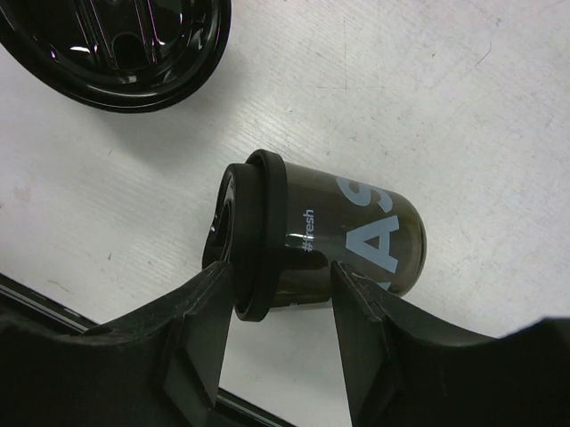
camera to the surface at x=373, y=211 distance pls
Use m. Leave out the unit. 0.164
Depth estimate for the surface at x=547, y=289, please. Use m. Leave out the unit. 0.257
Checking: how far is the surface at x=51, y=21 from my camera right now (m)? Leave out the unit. 0.133
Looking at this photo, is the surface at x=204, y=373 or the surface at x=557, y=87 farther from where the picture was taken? surface at x=557, y=87
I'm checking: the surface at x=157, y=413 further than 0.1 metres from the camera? Nope
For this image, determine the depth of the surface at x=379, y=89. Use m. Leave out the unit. 0.236
